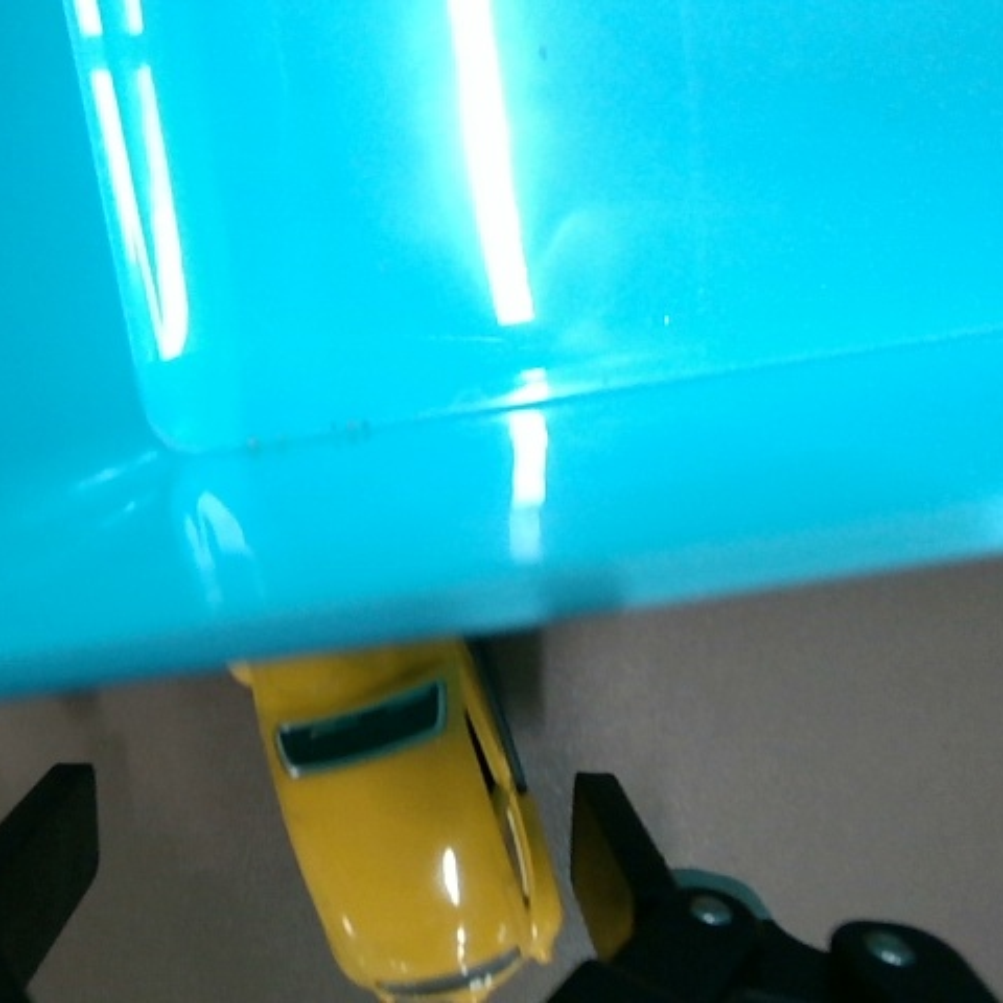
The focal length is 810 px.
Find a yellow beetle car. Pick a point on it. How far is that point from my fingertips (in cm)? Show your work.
Where the fingertips would meet: pixel (336, 816), depth ~ 16.4 cm
Yellow beetle car: pixel (410, 815), depth ~ 13.8 cm
Ahead = object depth - fingertip depth = 13.8 - 16.4 = -2.6 cm
Right of the fingertips ~ 1.4 cm
Down from the fingertips ~ -1.0 cm
Distance = sqrt(ahead**2 + right**2 + down**2) = sqrt((-2.6)**2 + 1.4**2 + (-1.0)**2) = 3.1 cm
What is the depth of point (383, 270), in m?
0.153
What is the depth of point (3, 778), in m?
0.173
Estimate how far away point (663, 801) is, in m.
0.171
